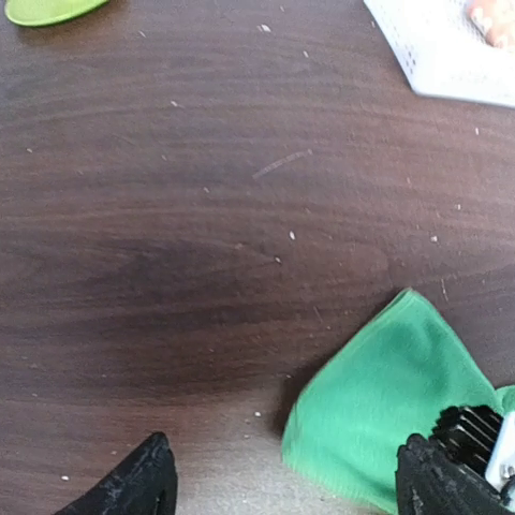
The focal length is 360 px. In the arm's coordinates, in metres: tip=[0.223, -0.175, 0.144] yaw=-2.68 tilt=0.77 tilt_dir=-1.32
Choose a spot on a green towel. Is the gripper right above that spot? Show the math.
Green towel: at (406, 369)
Where the gripper would land: (243, 415)
Error right in the picture ~ 0.114 m
Error up in the picture ~ 0.029 m
Picture right, in the arm's axes = (cos(yaw), sin(yaw)) = (cos(-2.68), sin(-2.68)) = (-0.895, -0.445)
Picture up, in the arm's axes = (-sin(yaw), cos(yaw)) = (0.445, -0.895)
Move = error right * picture right + error up * picture up = 0.114 * (-0.895, -0.445) + 0.029 * (0.445, -0.895) = (-0.089, -0.077) m
Goal = tip + move = (0.223, -0.175) + (-0.089, -0.077) = (0.134, -0.252) m
Distance to move = sqrt((-0.089)**2 + (-0.077)**2) = 0.118 m
Lined up (within 0.02 m)? 0.118 >= 0.02, so no
